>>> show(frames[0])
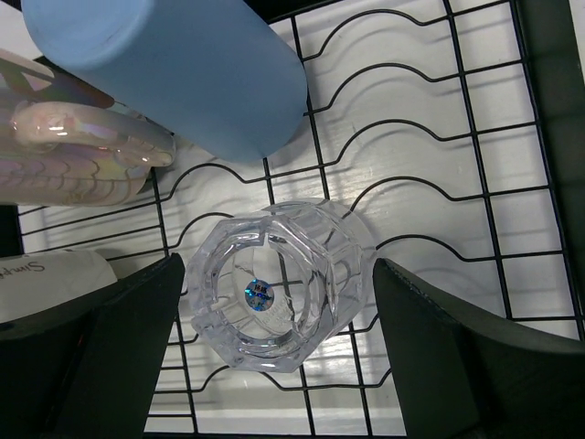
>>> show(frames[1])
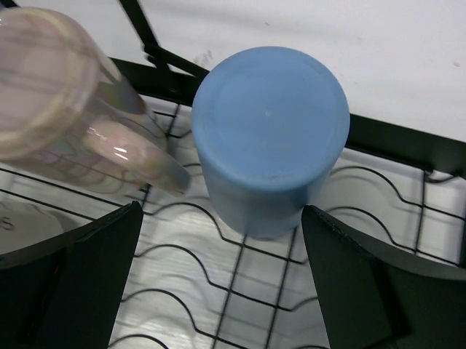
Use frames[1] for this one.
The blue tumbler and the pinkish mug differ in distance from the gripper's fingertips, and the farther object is the pinkish mug.
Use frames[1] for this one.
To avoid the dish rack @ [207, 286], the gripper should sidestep right.
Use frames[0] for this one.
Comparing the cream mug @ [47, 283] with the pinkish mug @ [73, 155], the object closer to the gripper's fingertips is the pinkish mug.
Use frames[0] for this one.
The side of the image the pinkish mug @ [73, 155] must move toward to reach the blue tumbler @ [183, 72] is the right.
